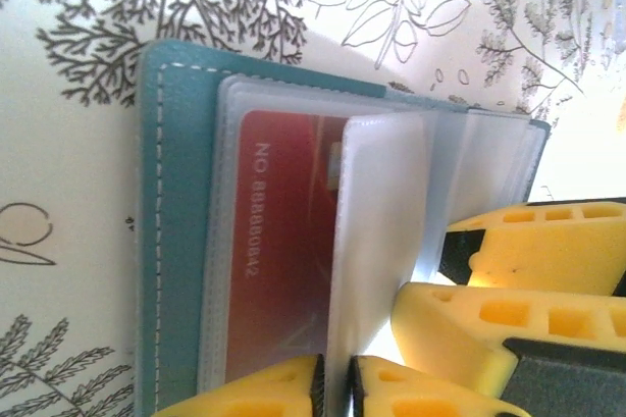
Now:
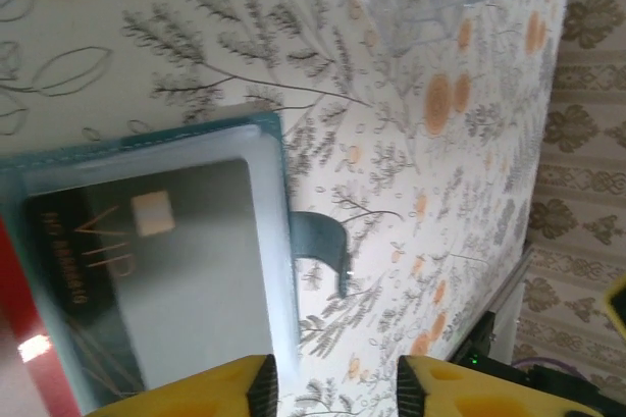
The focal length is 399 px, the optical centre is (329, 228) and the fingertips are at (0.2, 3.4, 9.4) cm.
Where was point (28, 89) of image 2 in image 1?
[422, 26]
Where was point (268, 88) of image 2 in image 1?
[537, 62]
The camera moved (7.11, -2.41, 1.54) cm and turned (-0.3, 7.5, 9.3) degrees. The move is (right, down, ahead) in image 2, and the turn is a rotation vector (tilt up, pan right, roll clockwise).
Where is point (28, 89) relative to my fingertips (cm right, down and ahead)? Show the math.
Same point in image 1: (422, 26)
Lens distortion: small
Without the rotation = (422, 26) rotated by (0.3, -7.5, -9.3) degrees = (335, 19)
Parallax in x = 335 − 28 = 307 px
Pixels from centre = 335 − 329 = 6 px
Depth = (focal length × move right − pixels from centre × move ahead) ÷ parallax = (399 × 7.11 − 6 × 1.54) ÷ 307 = (2836.89 − 9.24) ÷ 307 = 2827.65 ÷ 307 = 9.2 cm
Right of the camera ≈ -7.1 cm
Down from the camera ≈ -3.3 cm
From the fingertips = (right, down, depth) − fingertips = (-7.1, -3.3, 9.2) − (0.2, 3.4, 9.4) = (-7.3, -6.7, -0.2) cm
Would the fingertips close on that exact spot? no
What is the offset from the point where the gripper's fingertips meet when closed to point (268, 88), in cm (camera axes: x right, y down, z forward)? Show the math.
Same point in image 1: (537, 62)
Lens distortion: small
Without the rotation = (537, 62) rotated by (0.3, -7.5, -9.3) degrees = (448, 42)
Parallax in x = 448 − 268 = 180 px
Pixels from centre = 448 − 329 = 119 px
Depth = (focal length × move right − pixels from centre × move ahead) ÷ parallax = (399 × 7.11 − 119 × 1.54) ÷ 180 = (2836.89 − 183.26) ÷ 180 = 2653.63 ÷ 180 = 14.7 cm
Right of the camera = (x − centre x) × depth ÷ focal length = (268 − 329) × 14.7 ÷ 399 = -2.2 cm
Down from the camera = (y − centre y) × depth ÷ focal length = (88 − 228) × 14.7 ÷ 399 = -5.2 cm
From the fingertips = (right, down, depth) − fingertips = (-2.2, -5.2, 14.7) − (0.2, 3.4, 9.4) = (-2.4, -8.6, 5.3) cm
Would the fingertips close on that exact spot? no
